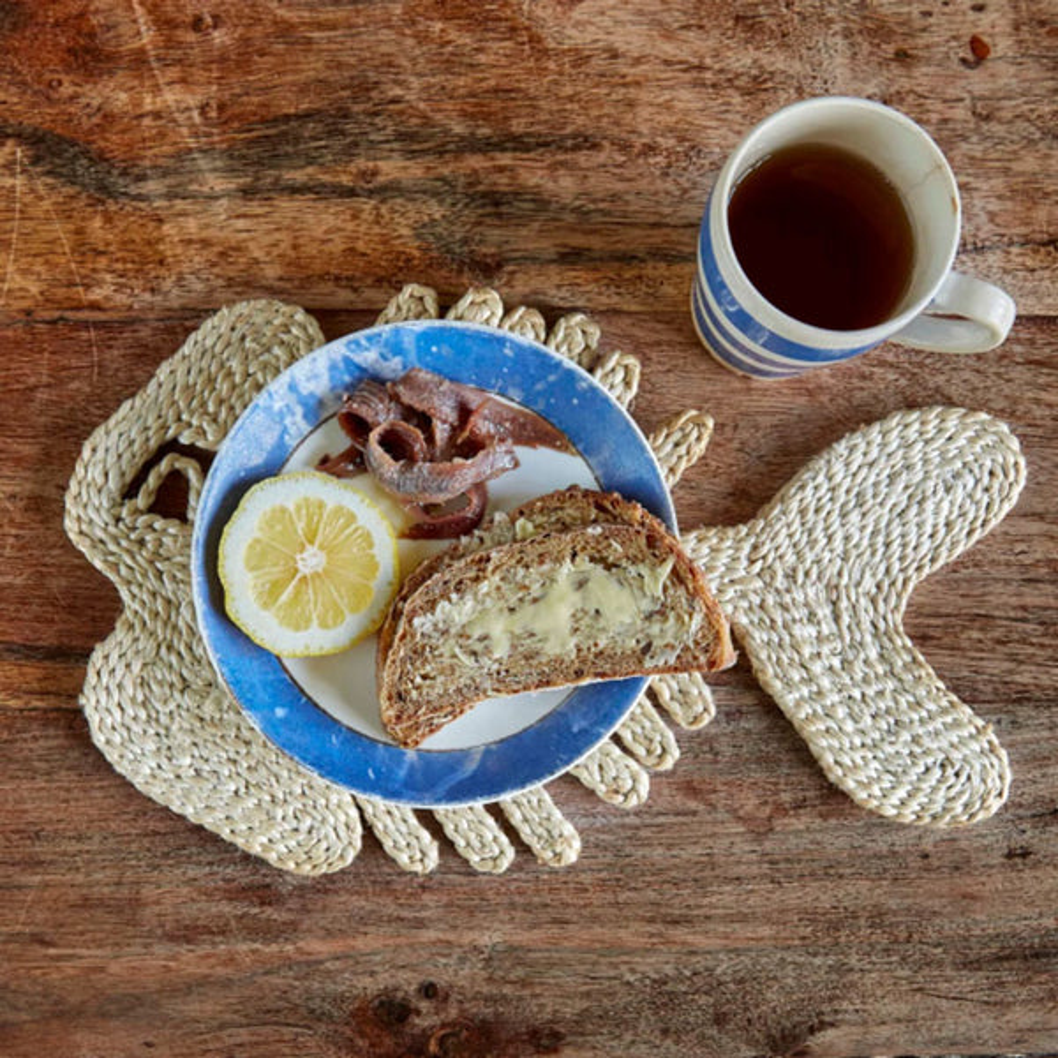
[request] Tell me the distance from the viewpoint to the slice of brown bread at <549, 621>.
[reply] 594 mm
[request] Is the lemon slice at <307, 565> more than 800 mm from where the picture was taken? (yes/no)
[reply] no
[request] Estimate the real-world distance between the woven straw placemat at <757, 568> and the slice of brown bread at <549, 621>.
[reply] 95 mm
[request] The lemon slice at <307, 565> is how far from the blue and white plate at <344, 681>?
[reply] 50 mm
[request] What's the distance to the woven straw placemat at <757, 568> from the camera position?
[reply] 641 mm
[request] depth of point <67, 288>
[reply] 647 mm
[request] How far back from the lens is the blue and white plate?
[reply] 611 mm
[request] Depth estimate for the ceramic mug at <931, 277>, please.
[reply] 576 mm
